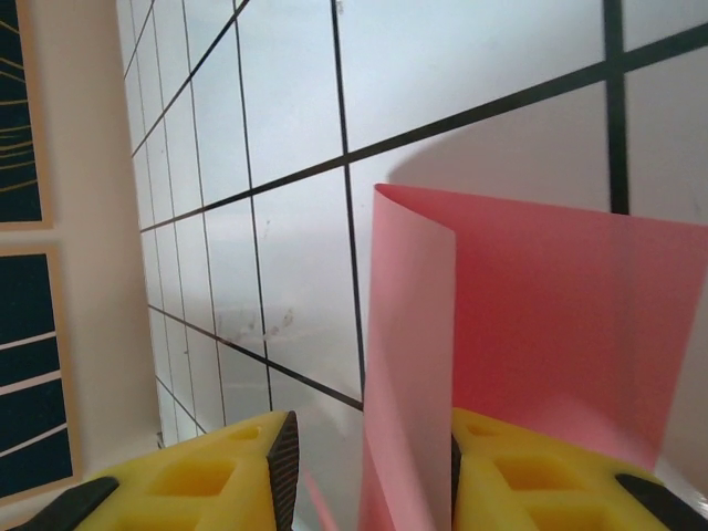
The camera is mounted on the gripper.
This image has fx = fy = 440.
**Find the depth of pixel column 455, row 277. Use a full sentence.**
Pixel column 455, row 277 appears at a camera distance of 5 inches.

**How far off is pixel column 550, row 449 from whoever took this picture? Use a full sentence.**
The depth at pixel column 550, row 449 is 3 inches.

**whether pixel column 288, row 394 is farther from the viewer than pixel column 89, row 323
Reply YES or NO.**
NO.

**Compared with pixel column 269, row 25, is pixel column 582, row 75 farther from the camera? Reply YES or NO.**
NO.

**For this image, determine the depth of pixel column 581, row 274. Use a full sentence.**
Along the camera's viewing axis, pixel column 581, row 274 is 4 inches out.

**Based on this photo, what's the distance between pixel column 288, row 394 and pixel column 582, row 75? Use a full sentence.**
A string stretched from pixel column 288, row 394 to pixel column 582, row 75 would measure 8 inches.

